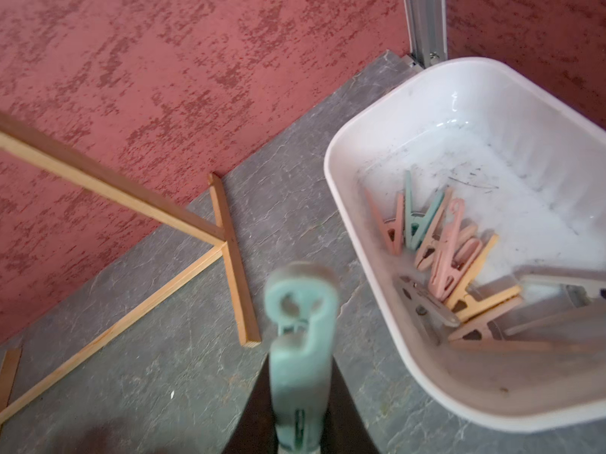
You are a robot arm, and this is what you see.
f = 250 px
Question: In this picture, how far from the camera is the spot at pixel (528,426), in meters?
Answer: roughly 0.131 m

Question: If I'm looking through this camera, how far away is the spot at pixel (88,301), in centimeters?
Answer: roughly 50.3 cm

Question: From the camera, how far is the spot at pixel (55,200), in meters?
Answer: roughly 0.390 m

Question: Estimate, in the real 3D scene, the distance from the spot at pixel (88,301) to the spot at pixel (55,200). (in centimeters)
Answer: roughly 21.6 cm

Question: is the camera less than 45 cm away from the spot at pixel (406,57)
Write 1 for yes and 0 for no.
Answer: 1

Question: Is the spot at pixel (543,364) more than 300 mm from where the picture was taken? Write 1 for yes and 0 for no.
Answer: 0

